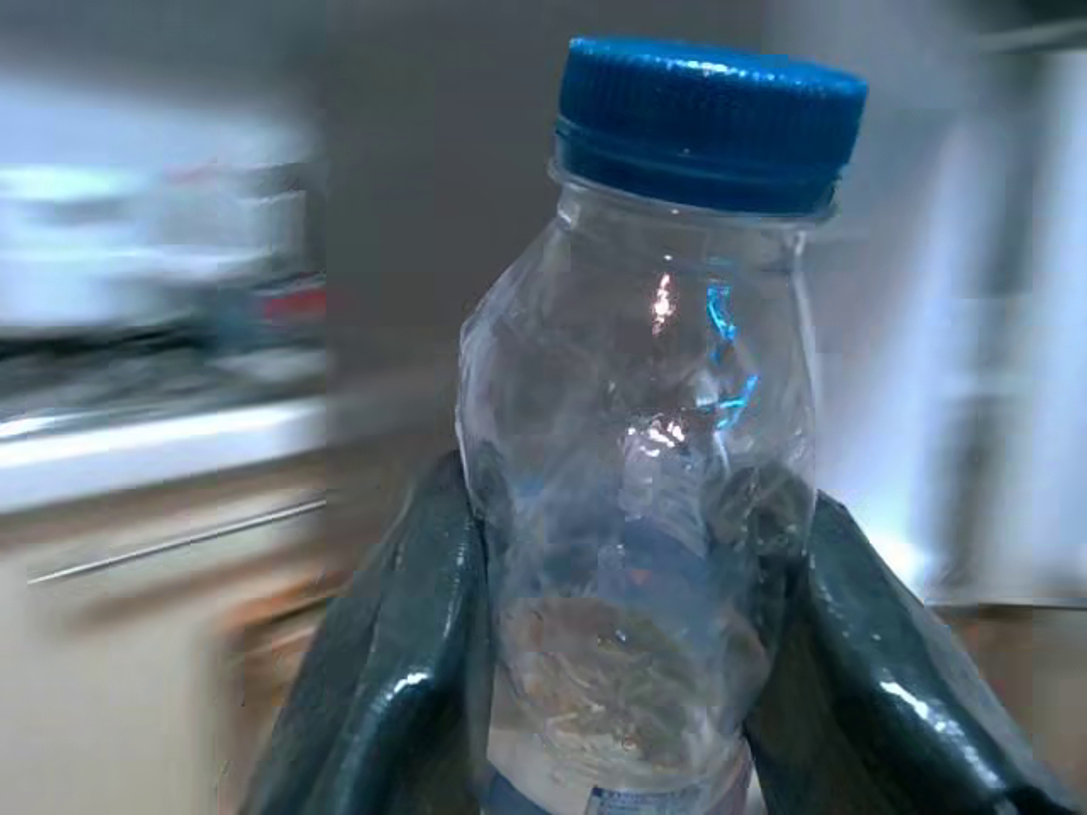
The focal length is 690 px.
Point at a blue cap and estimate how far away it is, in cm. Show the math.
Location: (700, 126)
Edges: (559, 105), (851, 147)
Size in pixels = √((851 − 559)² + (147 − 105)²) = 295 px
Physical size ≈ 2.8 cm
Depth = focal length × physical size / size in pixels = 690 × 2.8 / 295 = 6.5 cm
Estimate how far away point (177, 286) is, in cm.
88.1
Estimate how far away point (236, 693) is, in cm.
57.8
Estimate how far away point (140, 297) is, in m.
0.868
